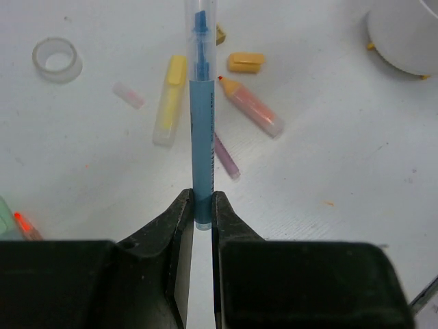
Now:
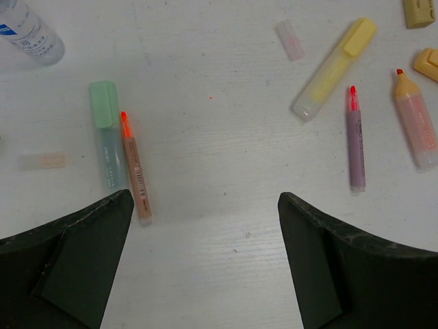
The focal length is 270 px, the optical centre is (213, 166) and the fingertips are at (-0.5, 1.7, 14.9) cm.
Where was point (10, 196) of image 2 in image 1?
out of view
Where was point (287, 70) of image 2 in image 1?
[138, 116]
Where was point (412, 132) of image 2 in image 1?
[253, 114]
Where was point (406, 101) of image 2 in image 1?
[233, 96]
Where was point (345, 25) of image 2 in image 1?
[165, 65]
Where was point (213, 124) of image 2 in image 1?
[98, 185]
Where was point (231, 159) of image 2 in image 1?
[126, 205]
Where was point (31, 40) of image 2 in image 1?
out of view
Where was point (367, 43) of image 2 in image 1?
[184, 70]
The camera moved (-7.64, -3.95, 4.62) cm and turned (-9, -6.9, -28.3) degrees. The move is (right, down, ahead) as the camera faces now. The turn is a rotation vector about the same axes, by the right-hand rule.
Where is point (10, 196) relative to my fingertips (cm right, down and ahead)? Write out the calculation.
Match in image 1: out of view, so can't triangulate
Depth by eye: about 24.5 cm
Right of the camera: about -18.7 cm
Down from the camera: about 2.7 cm
From the fingertips = (right, down, depth) - fingertips = (-18.7, 2.7, 24.5) - (-0.5, 1.7, 14.9) = (-18.2, 1.0, 9.6) cm
Between the fingers? no
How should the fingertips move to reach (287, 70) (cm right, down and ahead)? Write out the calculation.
Match in image 1: (138, 116)
Lens distortion: small
Without the rotation = (138, 116) rotated by (9, 6.9, 28.3) degrees = (212, 50)
Disparity in x = 212 - 287 = -75 px
Pixels from centre = 212 - 213 = -1 px
Depth = (focal length * move right - pixels from centre * move ahead) / disparity = (270 * (-7.64) - (-1) * 4.62) / (-75) = (-2062.8 - (-4.62)) / (-75) = -2058.18 / (-75) = 27.4 cm
Right of the camera = (x - centre x) * depth / focal length = (287 - 213) * 27.4 / 270 = 7.5 cm
Down from the camera = (y - centre y) * depth / focal length = (70 - 166) * 27.4 / 270 = -9.7 cm
From the fingertips = (right, down, depth) - fingertips = (7.5, -9.7, 27.4) - (-0.5, 1.7, 14.9) = (8.0, -11.4, 12.5) cm
Between the fingers? no
